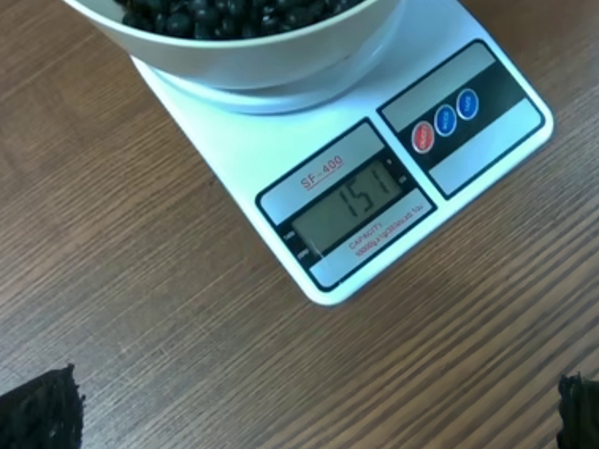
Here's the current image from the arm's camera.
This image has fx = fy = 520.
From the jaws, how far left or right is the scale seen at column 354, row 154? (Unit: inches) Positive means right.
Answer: 0.4
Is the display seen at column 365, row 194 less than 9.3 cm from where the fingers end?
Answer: no
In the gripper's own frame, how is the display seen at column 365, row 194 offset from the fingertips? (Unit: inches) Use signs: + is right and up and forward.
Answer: [0.6, -0.9, 6.0]
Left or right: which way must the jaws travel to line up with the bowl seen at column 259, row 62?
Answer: left
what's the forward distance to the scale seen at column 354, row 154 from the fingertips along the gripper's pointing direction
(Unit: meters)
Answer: 0.163
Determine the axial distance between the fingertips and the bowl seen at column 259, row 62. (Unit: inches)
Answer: 4.6
